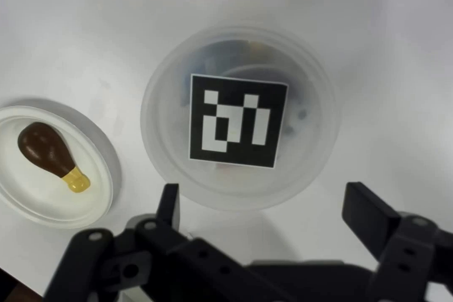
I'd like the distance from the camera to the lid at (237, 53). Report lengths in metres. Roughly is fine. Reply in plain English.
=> The lid at (237, 53) lies at roughly 0.17 m from the camera.
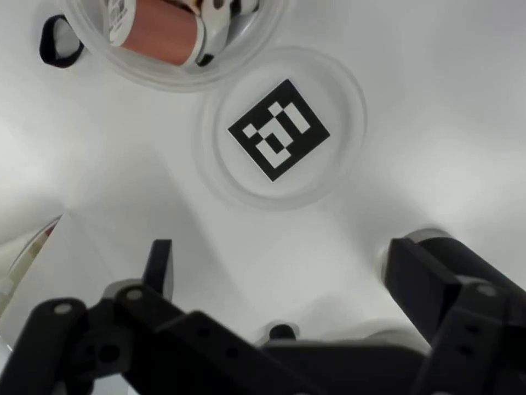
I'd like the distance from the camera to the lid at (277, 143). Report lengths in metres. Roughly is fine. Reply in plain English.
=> The lid at (277, 143) lies at roughly 0.30 m from the camera.
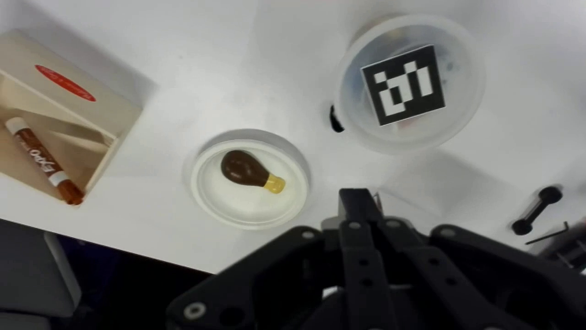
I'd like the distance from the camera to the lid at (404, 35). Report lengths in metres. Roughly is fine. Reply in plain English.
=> The lid at (404, 35) lies at roughly 0.25 m from the camera.
